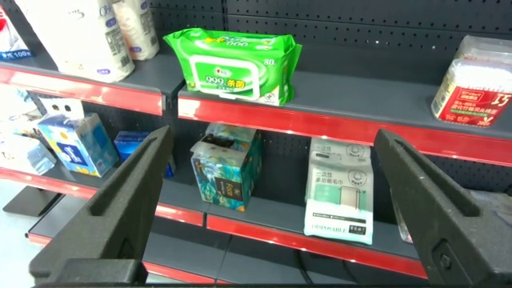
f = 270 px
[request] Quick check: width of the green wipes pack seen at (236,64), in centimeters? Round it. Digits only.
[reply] 11
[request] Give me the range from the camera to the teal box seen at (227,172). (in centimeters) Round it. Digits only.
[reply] 64
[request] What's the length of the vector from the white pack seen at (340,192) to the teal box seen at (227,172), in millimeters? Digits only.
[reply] 304
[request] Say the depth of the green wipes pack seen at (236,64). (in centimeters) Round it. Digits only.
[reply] 39
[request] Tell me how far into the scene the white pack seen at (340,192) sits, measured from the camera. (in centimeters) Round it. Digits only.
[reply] 70
